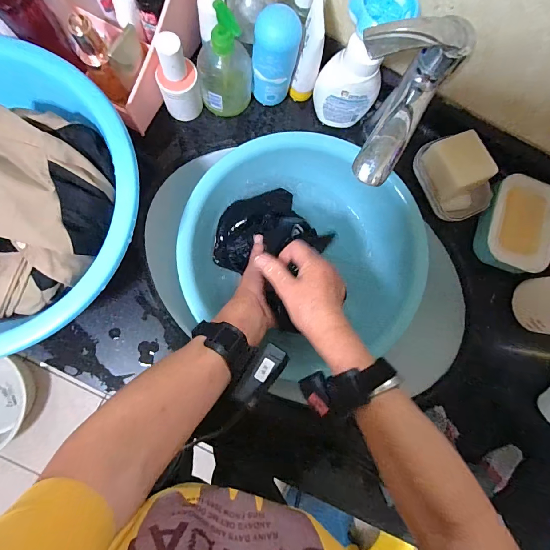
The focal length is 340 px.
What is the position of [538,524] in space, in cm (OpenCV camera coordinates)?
(35.5, 33.6, 47.8)

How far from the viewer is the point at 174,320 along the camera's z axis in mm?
458

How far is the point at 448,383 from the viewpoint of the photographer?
19.88 inches

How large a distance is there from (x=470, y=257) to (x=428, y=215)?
0.278 feet

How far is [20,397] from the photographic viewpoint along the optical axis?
114.6 cm

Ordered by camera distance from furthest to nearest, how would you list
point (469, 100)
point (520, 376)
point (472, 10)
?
point (520, 376)
point (469, 100)
point (472, 10)

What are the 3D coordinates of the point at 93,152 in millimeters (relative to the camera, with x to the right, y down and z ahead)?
(-200, -136, 363)

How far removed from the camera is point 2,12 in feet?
1.060

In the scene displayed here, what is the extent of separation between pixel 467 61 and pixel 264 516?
511 millimetres

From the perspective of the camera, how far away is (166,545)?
0.217m

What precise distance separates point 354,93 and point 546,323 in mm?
382

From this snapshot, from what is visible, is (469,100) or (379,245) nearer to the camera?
(469,100)

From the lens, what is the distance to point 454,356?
500 millimetres

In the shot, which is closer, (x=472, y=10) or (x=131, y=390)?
(x=131, y=390)

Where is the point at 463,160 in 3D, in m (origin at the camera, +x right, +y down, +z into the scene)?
(0.247, -0.152, 0.442)

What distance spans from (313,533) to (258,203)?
0.425 meters

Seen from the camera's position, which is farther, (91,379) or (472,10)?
(91,379)

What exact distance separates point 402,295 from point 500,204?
0.189 m

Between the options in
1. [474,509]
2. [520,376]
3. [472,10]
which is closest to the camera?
[474,509]

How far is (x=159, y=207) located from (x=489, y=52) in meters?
0.448

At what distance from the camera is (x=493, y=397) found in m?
0.497

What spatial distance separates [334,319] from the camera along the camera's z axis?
364 mm

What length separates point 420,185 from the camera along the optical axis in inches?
19.17
